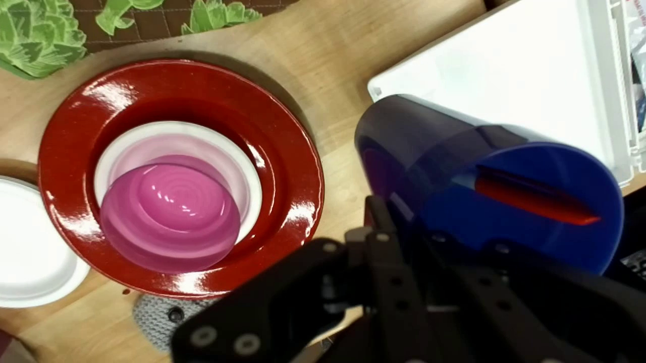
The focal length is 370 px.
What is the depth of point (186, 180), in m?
0.36
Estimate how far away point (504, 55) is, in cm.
34.6
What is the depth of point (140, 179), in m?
0.35
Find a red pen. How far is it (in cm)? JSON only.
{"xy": [537, 201], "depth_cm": 17.0}
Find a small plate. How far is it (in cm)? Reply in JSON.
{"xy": [255, 191], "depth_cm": 36.3}
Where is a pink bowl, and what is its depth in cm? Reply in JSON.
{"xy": [171, 201], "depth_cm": 37.0}
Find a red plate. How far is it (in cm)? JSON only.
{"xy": [292, 166], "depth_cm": 35.7}
